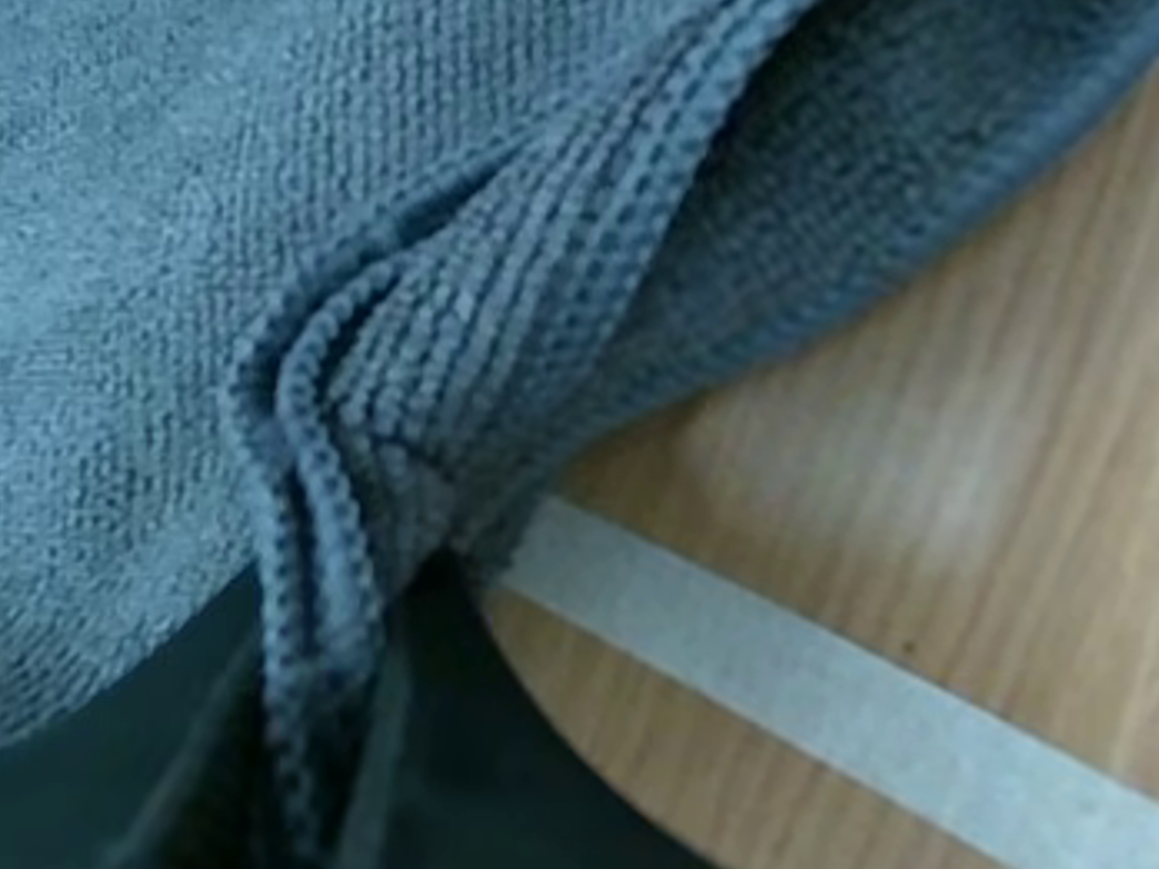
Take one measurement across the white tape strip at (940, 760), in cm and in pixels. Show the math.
Physical span: about 1.2 cm
Edges: (911, 810), (972, 707)
Span in the image = sqrt((972 - 911)^2 + (810 - 707)^2) = 120 px
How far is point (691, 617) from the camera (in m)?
0.137
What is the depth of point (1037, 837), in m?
0.118
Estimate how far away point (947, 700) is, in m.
0.124
